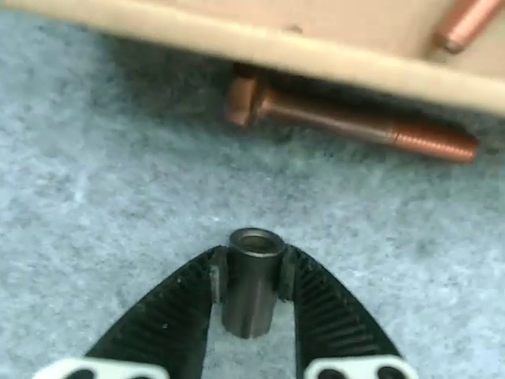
In the real world, how long is the dark metal sleeve at (x=251, y=279) in cm? Round it. 4 cm
closer one? the dark metal sleeve at (x=251, y=279) / the cardboard box at (x=259, y=49) the cardboard box
3 cm of clearance, enough for the dark metal sleeve at (x=251, y=279)? yes
